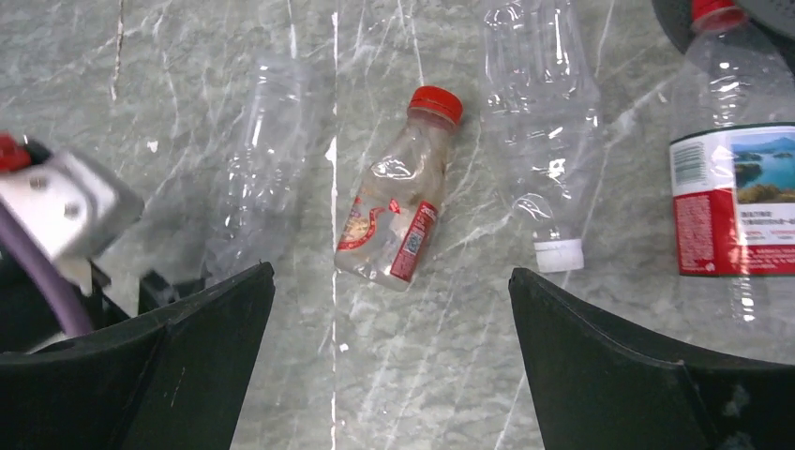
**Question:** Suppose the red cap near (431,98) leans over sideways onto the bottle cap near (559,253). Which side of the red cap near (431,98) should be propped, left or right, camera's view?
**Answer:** Right.

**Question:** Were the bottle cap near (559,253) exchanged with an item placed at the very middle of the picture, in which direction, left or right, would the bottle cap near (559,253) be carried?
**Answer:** Left.

